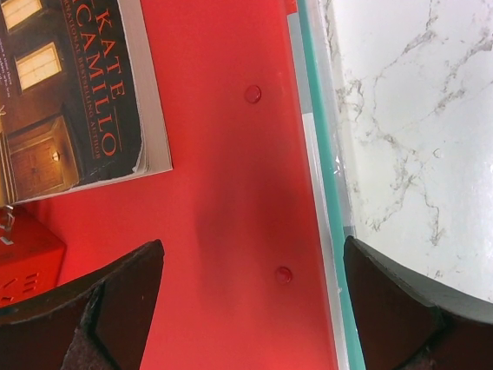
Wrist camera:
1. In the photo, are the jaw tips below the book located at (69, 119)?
Yes.
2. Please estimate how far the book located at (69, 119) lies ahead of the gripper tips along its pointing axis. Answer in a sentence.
The approach-axis offset between the TCP and the book located at (69, 119) is 8.1 cm.
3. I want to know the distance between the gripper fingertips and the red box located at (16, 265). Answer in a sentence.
The gap from the gripper tips to the red box located at (16, 265) is around 16.6 cm.
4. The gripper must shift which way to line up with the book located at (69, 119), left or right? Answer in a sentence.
The side of the gripper that the book located at (69, 119) is on is the left.
